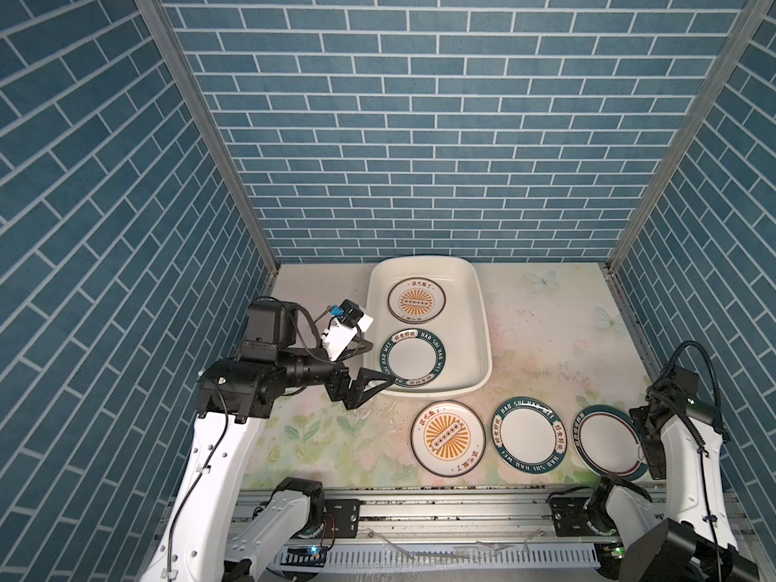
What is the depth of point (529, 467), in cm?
81.0
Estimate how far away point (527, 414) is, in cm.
90.0
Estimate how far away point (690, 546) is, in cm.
39.6
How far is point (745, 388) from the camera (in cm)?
75.4
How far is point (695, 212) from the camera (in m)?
0.900
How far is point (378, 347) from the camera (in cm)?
101.4
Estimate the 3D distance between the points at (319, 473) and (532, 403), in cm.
53.8
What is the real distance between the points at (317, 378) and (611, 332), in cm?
89.7
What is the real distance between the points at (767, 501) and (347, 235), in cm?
121.5
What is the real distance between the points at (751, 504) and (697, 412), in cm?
41.6
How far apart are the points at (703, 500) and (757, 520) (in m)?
0.489
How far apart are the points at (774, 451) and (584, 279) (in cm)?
65.6
